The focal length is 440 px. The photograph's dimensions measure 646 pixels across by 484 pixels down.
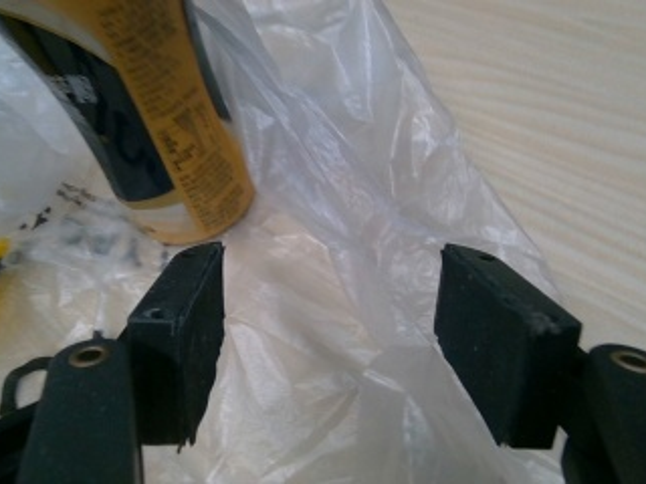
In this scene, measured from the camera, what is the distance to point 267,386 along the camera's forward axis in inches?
5.94

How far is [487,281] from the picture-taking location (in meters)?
0.085

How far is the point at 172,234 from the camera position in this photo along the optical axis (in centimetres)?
17.5

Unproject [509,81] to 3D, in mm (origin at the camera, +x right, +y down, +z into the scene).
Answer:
(93, -80, 226)

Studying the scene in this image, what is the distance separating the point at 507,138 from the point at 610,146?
0.137 ft

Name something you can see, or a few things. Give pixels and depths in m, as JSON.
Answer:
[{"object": "bottle", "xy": [154, 122], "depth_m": 0.132}]

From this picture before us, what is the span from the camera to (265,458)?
139 millimetres

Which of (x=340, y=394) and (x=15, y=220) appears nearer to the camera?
(x=340, y=394)

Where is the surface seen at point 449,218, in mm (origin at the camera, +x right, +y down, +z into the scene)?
(50, -9, 181)

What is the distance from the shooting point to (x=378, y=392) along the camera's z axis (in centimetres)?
14.9

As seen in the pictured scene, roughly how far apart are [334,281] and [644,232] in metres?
0.120

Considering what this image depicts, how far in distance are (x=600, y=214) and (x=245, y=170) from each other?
143 millimetres

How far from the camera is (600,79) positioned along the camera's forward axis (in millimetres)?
222

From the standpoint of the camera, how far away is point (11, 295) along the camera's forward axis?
176 millimetres

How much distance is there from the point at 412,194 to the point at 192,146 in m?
0.091

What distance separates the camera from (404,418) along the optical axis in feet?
0.474

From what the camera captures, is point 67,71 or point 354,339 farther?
point 354,339

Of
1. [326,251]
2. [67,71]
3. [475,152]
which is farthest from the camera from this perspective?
[475,152]
